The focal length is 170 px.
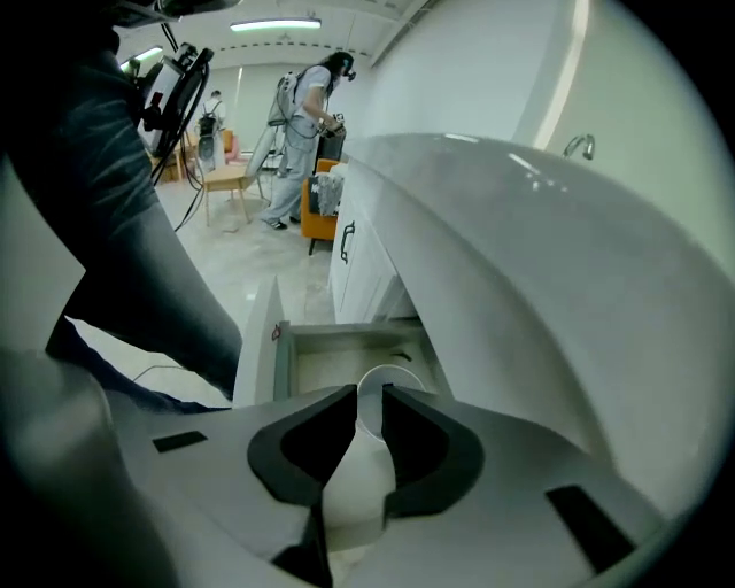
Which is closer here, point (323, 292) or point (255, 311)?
point (255, 311)

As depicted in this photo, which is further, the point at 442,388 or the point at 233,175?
the point at 233,175

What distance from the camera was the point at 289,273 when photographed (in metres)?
1.017

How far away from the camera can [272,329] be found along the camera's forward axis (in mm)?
154

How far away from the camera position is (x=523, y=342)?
7.0cm

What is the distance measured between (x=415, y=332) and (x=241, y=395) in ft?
0.774

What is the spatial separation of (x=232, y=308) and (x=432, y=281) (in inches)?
38.98

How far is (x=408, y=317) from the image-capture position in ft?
0.885

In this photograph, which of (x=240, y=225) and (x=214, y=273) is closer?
(x=214, y=273)

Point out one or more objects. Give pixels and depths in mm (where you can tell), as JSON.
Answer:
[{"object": "white cup", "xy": [358, 459]}, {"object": "open drawer", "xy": [317, 351], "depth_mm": 242}]

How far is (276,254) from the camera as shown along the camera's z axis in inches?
43.27

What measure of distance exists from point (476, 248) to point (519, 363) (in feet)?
0.246

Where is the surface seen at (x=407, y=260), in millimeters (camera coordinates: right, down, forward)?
(44, -43, 189)

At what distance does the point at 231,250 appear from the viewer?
1.018 meters

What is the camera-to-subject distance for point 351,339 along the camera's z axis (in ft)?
0.773

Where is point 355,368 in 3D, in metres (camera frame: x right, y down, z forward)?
(-0.020, 0.105, 0.246)

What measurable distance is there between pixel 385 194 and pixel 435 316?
21.4cm

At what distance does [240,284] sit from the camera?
0.871 m
